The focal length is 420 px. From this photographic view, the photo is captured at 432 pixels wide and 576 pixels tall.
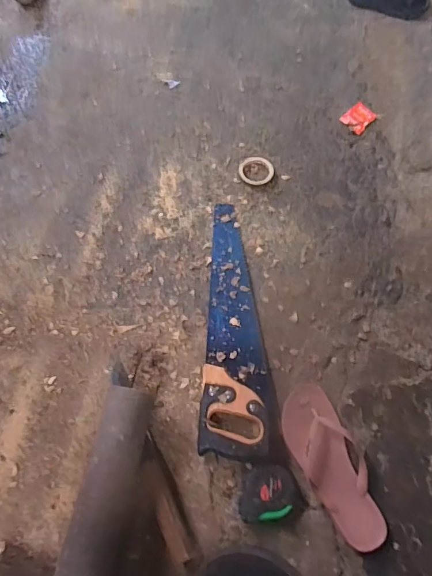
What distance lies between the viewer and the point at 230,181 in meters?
0.850

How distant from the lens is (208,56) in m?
0.977

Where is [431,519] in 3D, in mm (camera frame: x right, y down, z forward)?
(302, 324, 592)

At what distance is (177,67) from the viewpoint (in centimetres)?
97.3

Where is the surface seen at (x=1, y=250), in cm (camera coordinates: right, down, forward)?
(-40.4, -7.0, 79.8)

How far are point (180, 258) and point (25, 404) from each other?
1.188 ft

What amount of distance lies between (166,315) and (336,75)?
648mm

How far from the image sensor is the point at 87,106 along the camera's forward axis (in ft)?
3.054

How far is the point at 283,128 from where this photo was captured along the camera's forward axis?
2.926 ft

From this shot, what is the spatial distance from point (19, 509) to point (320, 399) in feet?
1.595

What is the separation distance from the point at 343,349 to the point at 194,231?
0.346 metres

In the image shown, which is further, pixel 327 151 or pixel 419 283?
pixel 327 151

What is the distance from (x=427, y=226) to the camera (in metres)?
0.776

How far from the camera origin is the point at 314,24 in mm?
991

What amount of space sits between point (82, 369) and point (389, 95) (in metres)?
0.829

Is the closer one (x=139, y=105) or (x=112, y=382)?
(x=112, y=382)

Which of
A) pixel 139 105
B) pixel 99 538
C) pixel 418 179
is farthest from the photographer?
pixel 139 105

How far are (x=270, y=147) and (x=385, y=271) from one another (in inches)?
13.64

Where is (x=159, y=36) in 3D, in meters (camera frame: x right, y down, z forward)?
(-0.134, -0.598, 1.007)

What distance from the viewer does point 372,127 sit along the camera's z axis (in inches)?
34.46

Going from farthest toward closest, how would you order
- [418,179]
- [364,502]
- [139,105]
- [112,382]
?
[139,105] → [418,179] → [112,382] → [364,502]

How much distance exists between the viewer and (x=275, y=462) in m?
0.631

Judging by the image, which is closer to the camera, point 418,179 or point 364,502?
point 364,502
